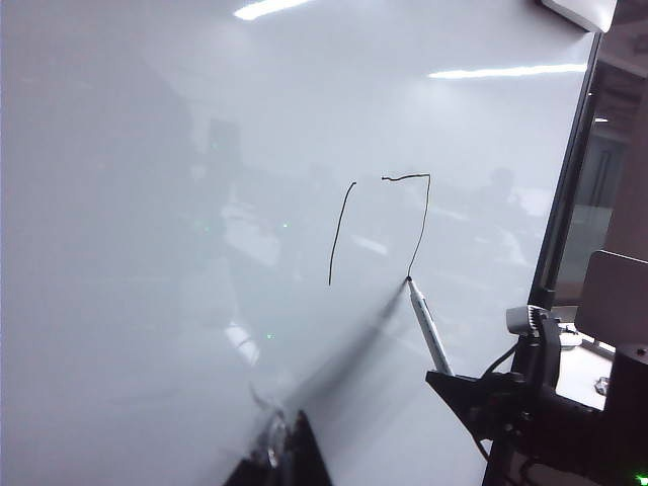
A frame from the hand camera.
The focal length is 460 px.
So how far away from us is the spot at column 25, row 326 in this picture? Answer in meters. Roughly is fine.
0.31m
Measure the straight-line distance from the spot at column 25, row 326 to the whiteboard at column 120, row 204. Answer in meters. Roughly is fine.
0.10m
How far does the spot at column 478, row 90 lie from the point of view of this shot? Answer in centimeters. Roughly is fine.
49cm
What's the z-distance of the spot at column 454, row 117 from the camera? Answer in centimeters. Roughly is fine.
48cm
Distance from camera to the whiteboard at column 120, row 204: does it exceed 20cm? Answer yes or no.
yes
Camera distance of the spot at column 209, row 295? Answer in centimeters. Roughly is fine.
38cm
